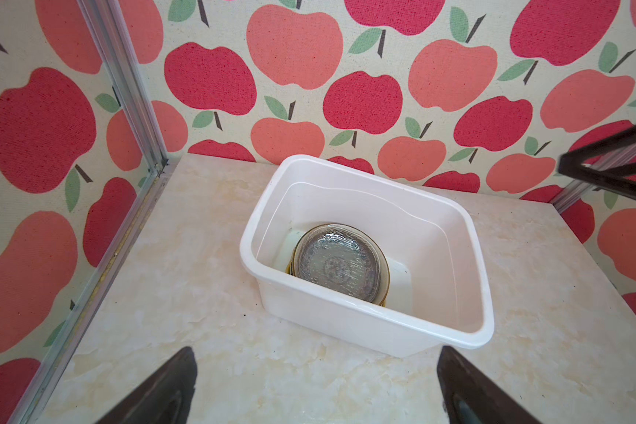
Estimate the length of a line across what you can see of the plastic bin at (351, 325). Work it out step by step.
Real span ≈ 33.2 cm
Edges: (247, 222), (491, 300)
Apparent span = √((491 - 247)² + (300 - 222)²) = 256 px
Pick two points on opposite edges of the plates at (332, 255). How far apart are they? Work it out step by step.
Real span ≈ 17.6 cm
Edges: (297, 243), (389, 274)
Apparent span = √((389 - 297)² + (274 - 243)²) = 97 px
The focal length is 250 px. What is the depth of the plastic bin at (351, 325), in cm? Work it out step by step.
Depth = focal length × real span / apparent span = 250 × 33.2 / 256 = 32.4 cm
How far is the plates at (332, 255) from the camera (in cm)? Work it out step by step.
Depth = focal length × real span / apparent span = 250 × 17.6 / 97 = 45.4 cm
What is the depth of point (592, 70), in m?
0.54
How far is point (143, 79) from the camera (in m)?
0.53
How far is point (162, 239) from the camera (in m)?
0.49
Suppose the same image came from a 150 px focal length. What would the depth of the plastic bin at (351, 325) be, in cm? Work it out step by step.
Depth = focal length × real span / apparent span = 150 × 33.2 / 256 = 19.5 cm
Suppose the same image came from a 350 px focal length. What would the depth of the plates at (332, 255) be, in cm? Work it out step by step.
Depth = focal length × real span / apparent span = 350 × 17.6 / 97 = 63.5 cm
